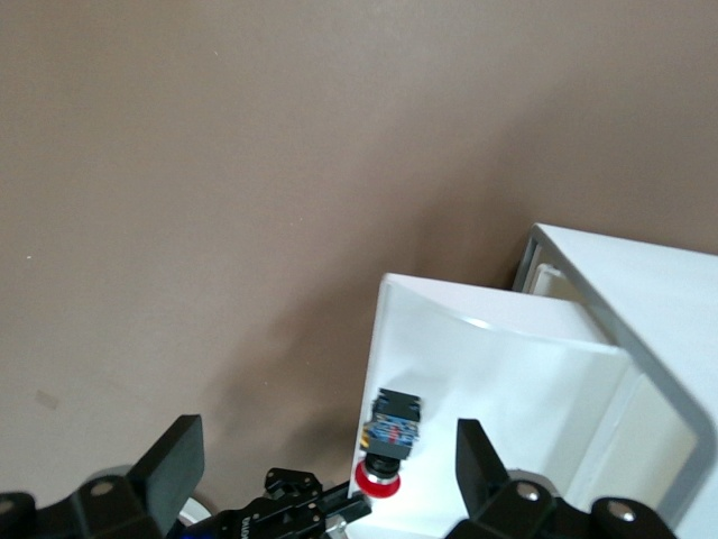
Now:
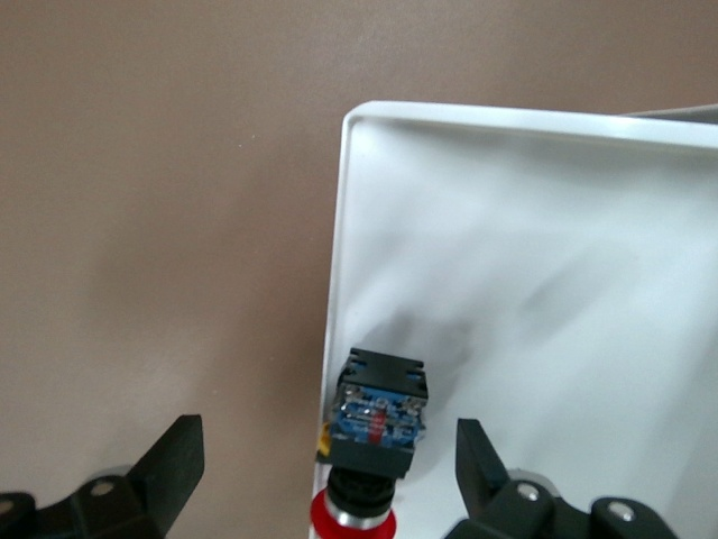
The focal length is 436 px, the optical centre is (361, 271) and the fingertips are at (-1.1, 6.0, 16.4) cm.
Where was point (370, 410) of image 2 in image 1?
[390, 426]
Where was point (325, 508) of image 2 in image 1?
[362, 471]
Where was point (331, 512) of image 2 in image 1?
[365, 474]
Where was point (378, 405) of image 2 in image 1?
[394, 424]
